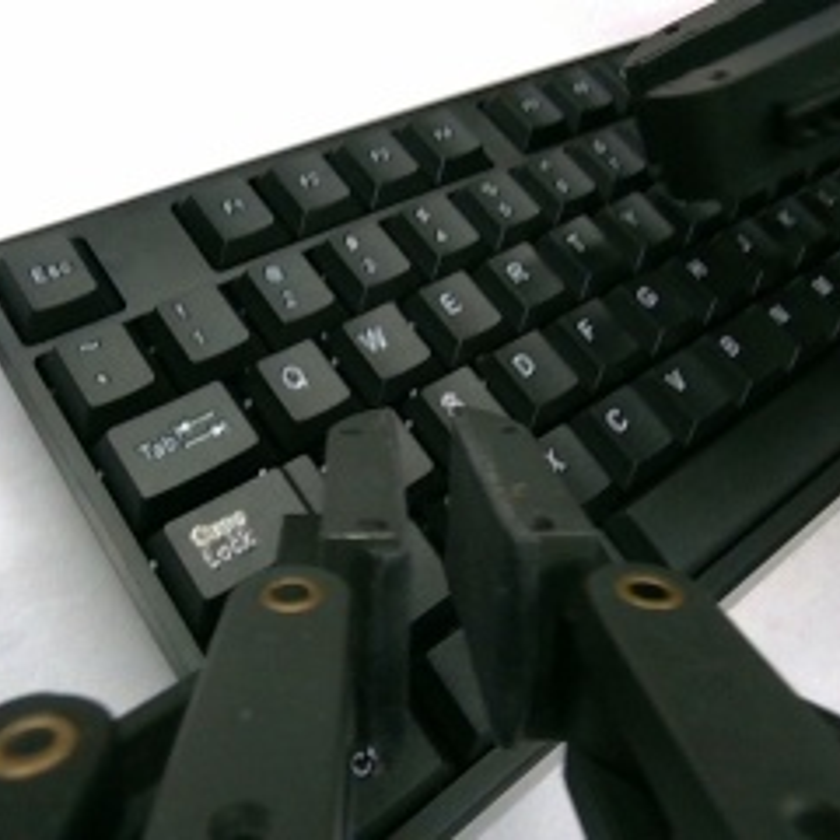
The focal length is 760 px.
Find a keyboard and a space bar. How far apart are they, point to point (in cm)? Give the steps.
Keyboard: pixel (449, 260), depth ≈ 15.9 cm
Space bar: pixel (677, 526), depth ≈ 14.1 cm
Difference across the image ≈ 6.7 cm
Depth difference = 15.9 - 14.1 = 1.8 cm
Distance = √(difference across the image² + depth difference²) = √(6.7² + 1.8²) = 6.9 cm
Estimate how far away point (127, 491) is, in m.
0.122
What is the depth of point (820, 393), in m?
0.165
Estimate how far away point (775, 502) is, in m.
0.150
